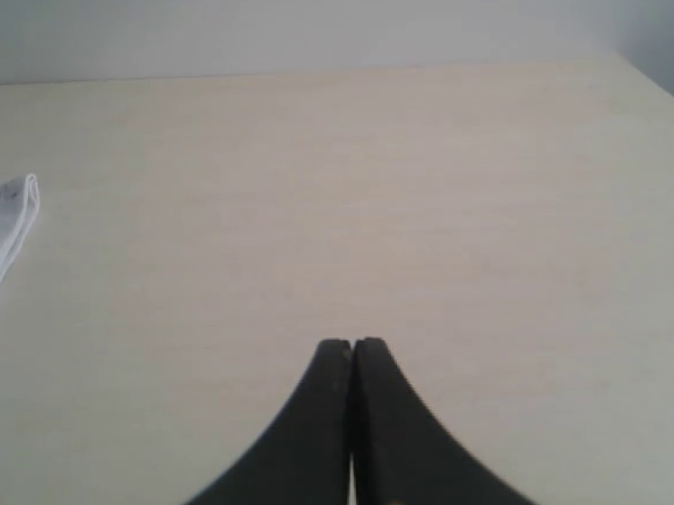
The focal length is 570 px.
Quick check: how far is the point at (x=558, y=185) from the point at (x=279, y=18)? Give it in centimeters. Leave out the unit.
32.5
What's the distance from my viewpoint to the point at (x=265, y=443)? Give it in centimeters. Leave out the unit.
8.0
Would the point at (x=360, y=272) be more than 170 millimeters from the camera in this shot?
yep
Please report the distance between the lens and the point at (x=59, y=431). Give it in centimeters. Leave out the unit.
29.7
